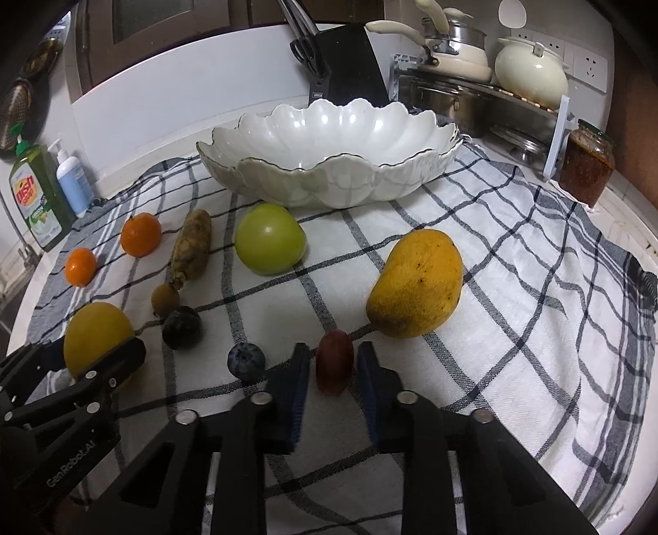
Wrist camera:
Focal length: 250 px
Query: Edge to edge, how wide is the green apple @ (269, 239)?
Result: 4.5 cm.
Query: For the log: distance between the dark plum @ (182, 327) and the green apple @ (269, 239)?
Result: 7.6 cm.
Query: Estimate, in the real 3D scene, the distance from the small red grape @ (334, 366) to the white scalloped bowl @ (329, 173).
Result: 11.8 cm.
Query: Measure the blueberry @ (246, 360) to the spotted banana @ (191, 247), straight line.
Result: 10.4 cm.
Query: Which of these is closer to the viewer: the small brown fruit @ (165, 299) or the blueberry @ (246, 360)?
Result: The blueberry.
